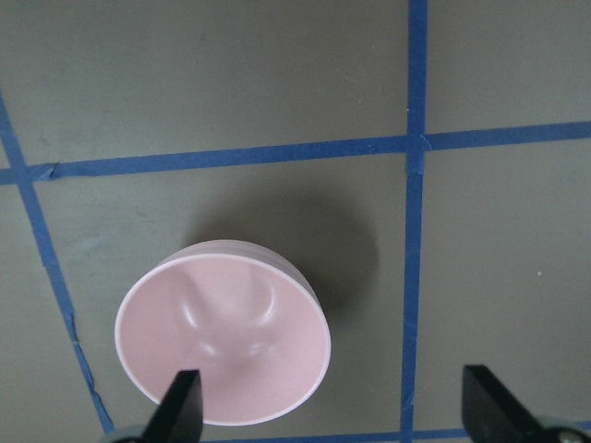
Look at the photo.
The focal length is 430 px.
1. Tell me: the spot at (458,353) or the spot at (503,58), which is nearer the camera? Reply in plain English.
Checking the spot at (458,353) against the spot at (503,58), the one with less depth is the spot at (503,58).
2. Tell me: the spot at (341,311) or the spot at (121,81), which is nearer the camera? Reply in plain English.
Checking the spot at (341,311) against the spot at (121,81), the one with less depth is the spot at (121,81).
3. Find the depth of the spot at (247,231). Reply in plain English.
The camera sees the spot at (247,231) at a depth of 10.7 in.
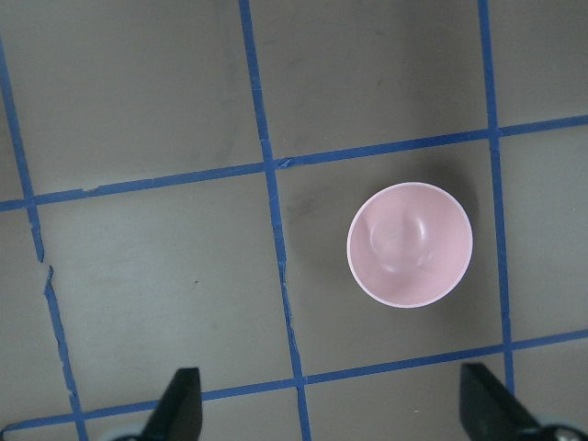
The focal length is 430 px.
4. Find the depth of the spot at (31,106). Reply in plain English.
The camera sees the spot at (31,106) at a depth of 16.3 in.
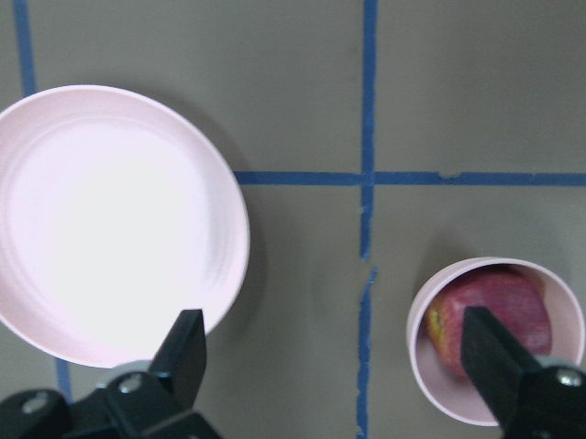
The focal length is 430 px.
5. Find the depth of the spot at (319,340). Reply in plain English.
The camera sees the spot at (319,340) at a depth of 13.3 in.
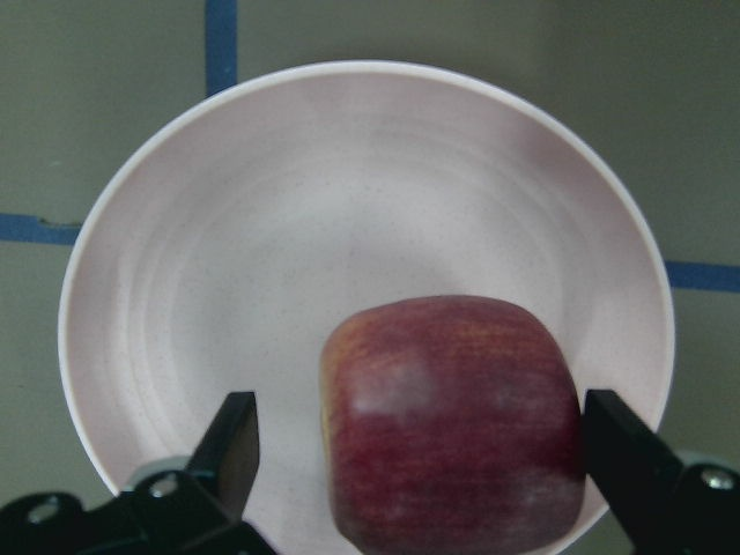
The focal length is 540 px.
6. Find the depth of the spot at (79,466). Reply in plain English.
The camera sees the spot at (79,466) at a depth of 8.6 in.
